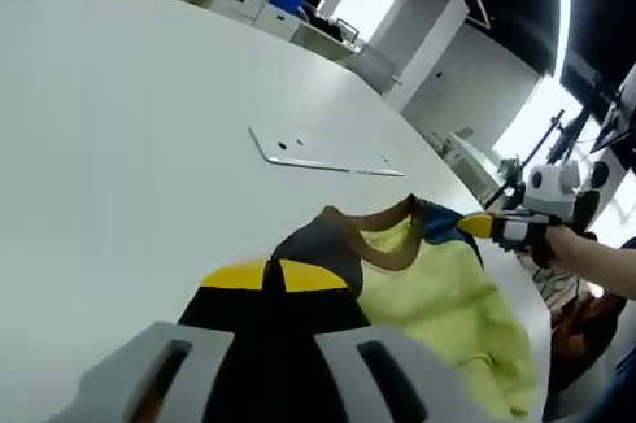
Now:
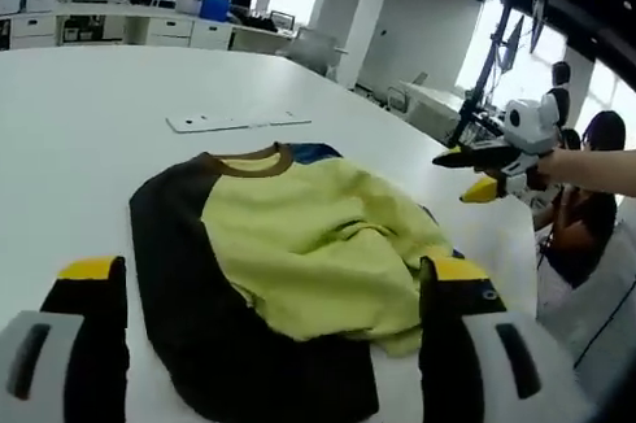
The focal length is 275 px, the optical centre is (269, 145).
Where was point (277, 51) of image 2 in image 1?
[337, 60]
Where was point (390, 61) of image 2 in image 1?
[436, 105]
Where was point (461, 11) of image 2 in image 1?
[519, 77]
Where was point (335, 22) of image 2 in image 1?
[397, 50]
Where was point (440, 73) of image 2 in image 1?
[484, 133]
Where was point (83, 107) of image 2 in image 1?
[127, 70]
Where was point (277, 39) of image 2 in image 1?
[339, 49]
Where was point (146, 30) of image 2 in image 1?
out of view
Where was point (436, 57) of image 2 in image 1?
[482, 116]
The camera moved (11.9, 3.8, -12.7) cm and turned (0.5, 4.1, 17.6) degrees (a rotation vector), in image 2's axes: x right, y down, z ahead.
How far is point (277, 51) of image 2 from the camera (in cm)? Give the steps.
In image 1: (337, 60)
Lens distortion: small
With the camera's turn undone = (337, 60) rotated by (-0.5, -4.1, -17.6) degrees = (289, 50)
Disparity in x = 289 - 277 = 12 px
Pixels from centre = 289 - 269 = 20 px
Depth = (focal length × move right - pixels from centre × move ahead) / disparity = (275 × 11.9 - 20 × (-12.7)) / 12 = (3272.5 - (-254)) / 12 = 3526.5 / 12 = 293.9 cm
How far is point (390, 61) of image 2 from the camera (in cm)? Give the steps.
In image 1: (436, 105)
Lens distortion: too large to triangulate
Depth ≈ 454.3 cm
